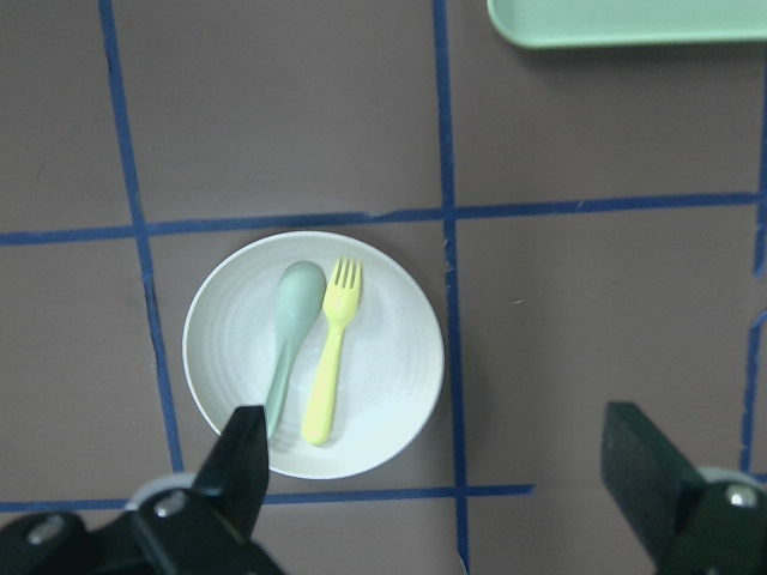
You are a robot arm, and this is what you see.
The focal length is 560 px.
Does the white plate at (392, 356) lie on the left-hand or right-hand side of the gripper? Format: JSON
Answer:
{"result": "left"}
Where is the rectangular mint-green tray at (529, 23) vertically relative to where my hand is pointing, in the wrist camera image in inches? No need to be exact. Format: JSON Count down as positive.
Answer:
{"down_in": -7}
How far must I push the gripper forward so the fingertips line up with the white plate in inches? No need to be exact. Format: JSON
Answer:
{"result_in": 11}
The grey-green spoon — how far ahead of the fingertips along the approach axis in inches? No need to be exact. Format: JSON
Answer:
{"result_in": 10}
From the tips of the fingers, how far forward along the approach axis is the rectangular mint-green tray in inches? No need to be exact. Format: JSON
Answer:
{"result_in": 11}
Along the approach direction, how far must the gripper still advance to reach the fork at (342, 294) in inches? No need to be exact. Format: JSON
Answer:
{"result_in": 10}
